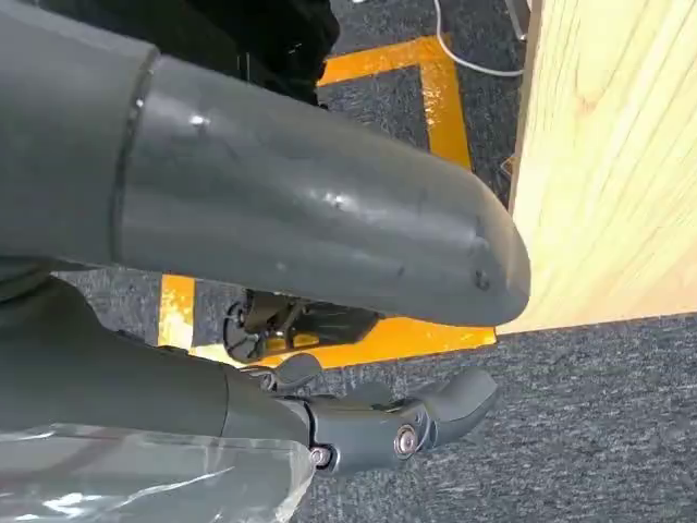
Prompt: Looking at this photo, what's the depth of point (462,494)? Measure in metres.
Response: ~0.60 m

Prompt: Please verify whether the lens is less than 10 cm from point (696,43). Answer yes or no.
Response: no

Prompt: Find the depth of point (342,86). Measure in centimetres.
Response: ~90 cm

